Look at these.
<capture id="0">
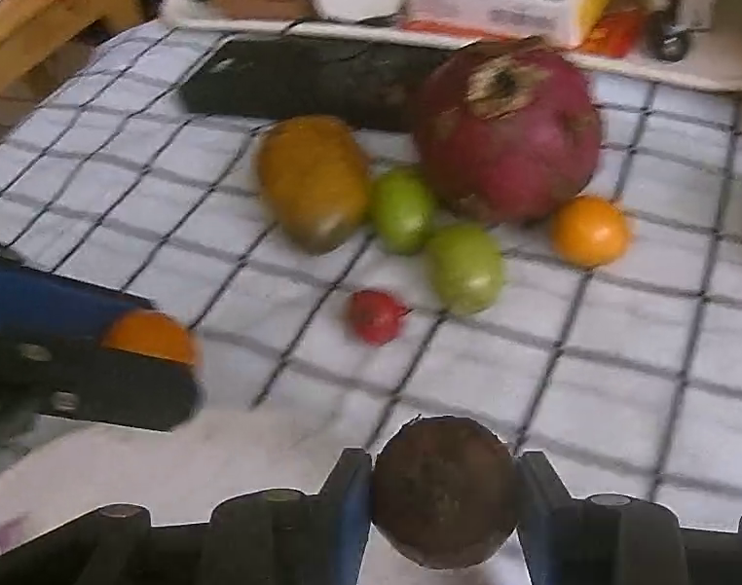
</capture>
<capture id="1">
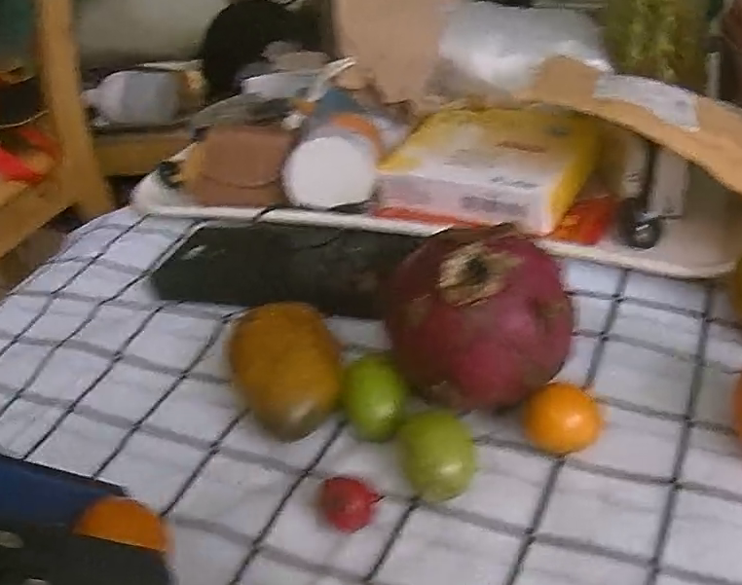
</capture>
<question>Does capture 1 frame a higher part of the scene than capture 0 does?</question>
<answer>yes</answer>
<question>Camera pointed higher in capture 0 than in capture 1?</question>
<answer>no</answer>
